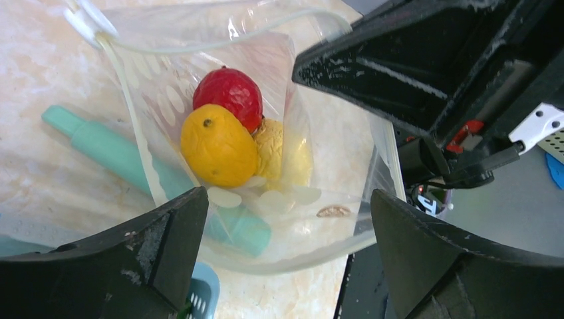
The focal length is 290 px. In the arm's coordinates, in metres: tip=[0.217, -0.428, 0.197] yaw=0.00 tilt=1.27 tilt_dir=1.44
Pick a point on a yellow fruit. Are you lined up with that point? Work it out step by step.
Yellow fruit: at (218, 146)
Where the gripper would land, going straight down: (230, 229)
Offset right in the picture ≈ -0.026 m
Offset up in the picture ≈ 0.056 m
Picture right, in the arm's axes = (cos(yaw), sin(yaw)) = (cos(0.00), sin(0.00)) = (1.000, 0.000)
Picture up, in the arm's axes = (-sin(yaw), cos(yaw)) = (0.000, 1.000)
Move = offset right · picture right + offset up · picture up = -0.026 · (1.000, 0.000) + 0.056 · (0.000, 1.000) = (-0.026, 0.056) m
Target = tip + move = (0.217, -0.428) + (-0.026, 0.056) = (0.191, -0.372) m
Length of the move = √((-0.026)² + 0.056²) = 0.062 m
Lined up (within 0.02 m)? 0.062 ≥ 0.02, so no
